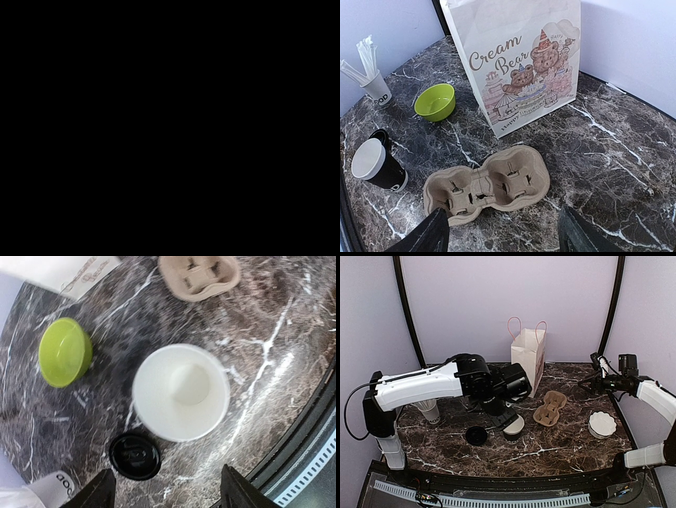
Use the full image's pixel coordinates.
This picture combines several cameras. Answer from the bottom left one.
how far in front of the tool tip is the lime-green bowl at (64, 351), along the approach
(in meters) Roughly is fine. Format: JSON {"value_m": 0.23}
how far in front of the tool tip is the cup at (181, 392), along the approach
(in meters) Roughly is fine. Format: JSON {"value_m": 0.08}
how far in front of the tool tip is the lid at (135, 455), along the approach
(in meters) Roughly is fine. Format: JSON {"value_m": 0.15}
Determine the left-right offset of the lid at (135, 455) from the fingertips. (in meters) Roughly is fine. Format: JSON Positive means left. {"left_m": 0.05}
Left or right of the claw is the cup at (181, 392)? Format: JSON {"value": "right"}
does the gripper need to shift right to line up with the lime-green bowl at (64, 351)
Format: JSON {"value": false}
